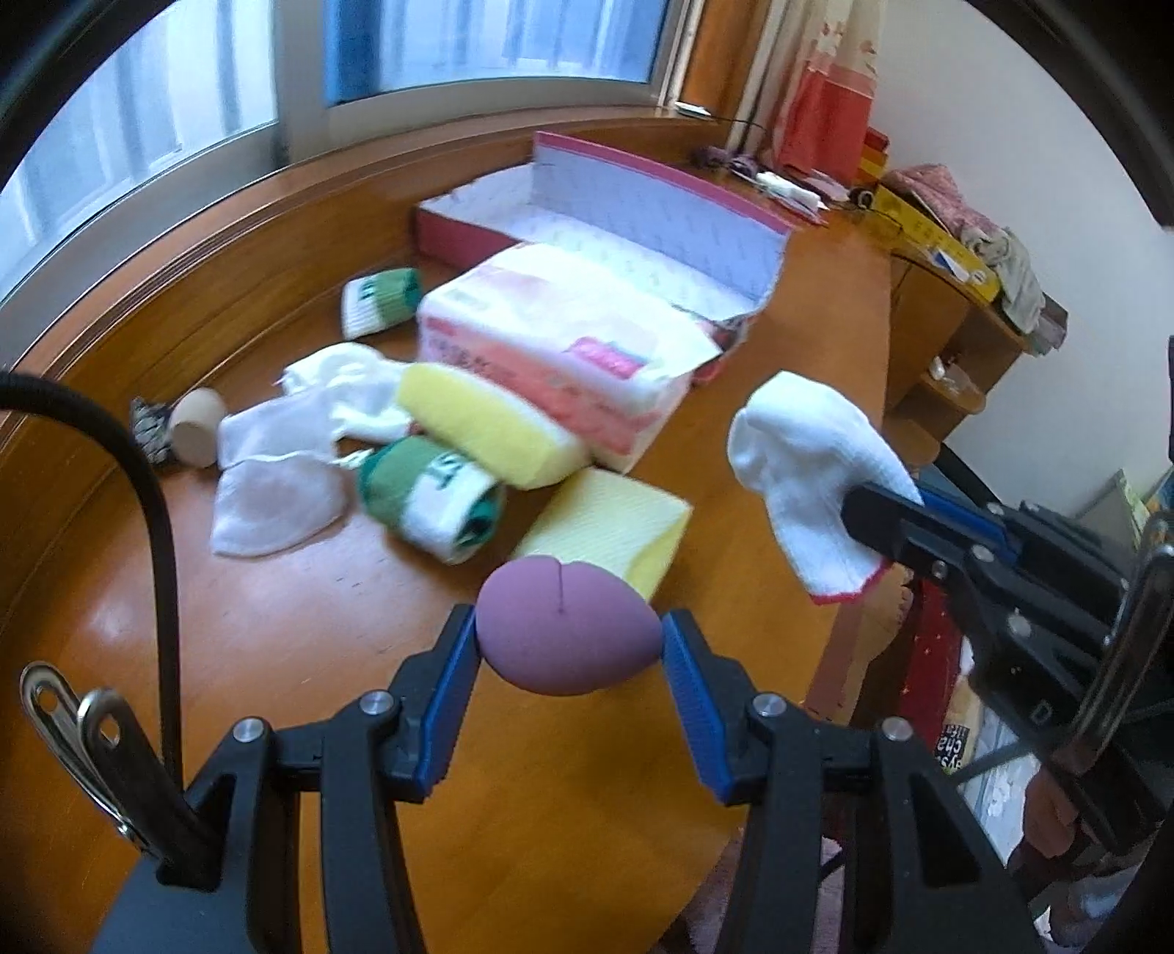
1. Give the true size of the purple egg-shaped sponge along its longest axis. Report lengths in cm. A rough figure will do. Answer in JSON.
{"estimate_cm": 4}
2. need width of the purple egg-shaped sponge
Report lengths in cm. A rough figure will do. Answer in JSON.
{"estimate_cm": 3}
